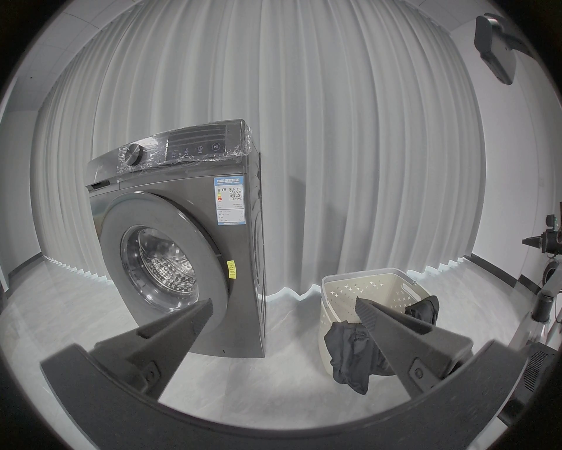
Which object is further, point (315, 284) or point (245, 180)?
point (315, 284)

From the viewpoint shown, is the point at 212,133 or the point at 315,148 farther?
the point at 315,148

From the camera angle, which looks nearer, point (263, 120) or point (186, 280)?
point (186, 280)

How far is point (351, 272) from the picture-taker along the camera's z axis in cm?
93.3

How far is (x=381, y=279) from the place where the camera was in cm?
57.7

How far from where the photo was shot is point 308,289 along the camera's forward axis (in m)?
0.967

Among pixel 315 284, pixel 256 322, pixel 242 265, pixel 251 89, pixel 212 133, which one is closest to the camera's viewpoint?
pixel 212 133

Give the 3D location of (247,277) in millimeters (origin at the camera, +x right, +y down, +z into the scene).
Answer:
(-89, 143, 396)

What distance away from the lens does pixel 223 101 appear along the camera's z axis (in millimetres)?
617

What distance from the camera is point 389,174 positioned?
78.6cm

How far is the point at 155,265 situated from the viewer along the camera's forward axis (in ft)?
1.518

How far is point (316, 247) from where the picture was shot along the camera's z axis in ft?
2.961

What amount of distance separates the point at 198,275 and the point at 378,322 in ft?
1.296

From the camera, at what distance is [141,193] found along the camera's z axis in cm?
28.8

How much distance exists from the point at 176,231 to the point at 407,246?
1304 mm

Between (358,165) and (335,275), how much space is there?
0.623 metres

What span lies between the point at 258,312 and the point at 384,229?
87.3 centimetres

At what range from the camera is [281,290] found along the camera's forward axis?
3.209 ft

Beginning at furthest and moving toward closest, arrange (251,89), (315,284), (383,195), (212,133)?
(315,284) → (383,195) → (251,89) → (212,133)

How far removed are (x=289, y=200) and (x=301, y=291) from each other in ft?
1.886

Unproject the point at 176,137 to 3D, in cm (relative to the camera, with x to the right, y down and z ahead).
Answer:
(-24.5, -20.6, 28.6)

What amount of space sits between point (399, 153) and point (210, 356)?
1.463m

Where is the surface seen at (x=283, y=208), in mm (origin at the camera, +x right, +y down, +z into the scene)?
(15, -88, 838)
